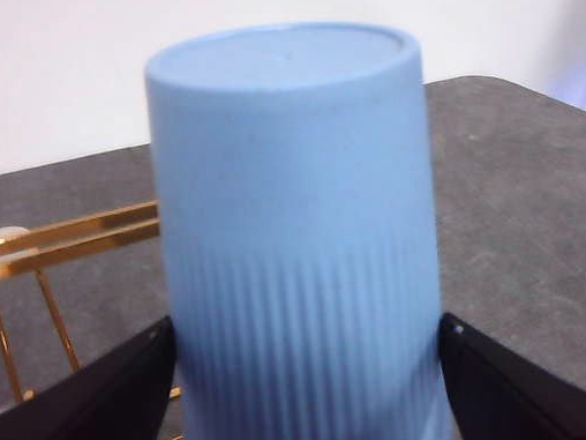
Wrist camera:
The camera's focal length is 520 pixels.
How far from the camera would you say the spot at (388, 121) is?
About 3.9 inches from the camera.
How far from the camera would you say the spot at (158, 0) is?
About 21.5 inches from the camera.
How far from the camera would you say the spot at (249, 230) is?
About 3.8 inches from the camera.
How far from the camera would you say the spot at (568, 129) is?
About 25.7 inches from the camera.
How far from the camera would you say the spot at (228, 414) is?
About 4.4 inches from the camera.
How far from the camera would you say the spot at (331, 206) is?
About 3.8 inches from the camera.
